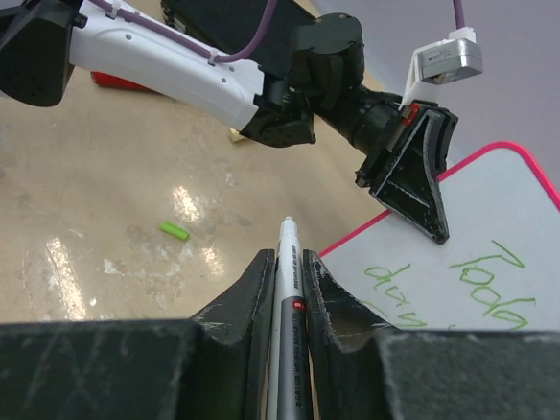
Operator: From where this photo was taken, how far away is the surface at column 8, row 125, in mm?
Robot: The depth is 582 mm.
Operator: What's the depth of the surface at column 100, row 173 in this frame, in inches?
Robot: 22.2 in from the camera.
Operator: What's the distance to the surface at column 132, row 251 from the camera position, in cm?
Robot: Around 51.7 cm.
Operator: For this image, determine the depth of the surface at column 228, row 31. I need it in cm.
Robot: It's 65.4 cm away.
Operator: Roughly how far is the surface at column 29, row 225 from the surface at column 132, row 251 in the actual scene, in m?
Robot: About 0.143 m.
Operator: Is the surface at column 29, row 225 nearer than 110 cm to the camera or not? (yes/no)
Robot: Yes.
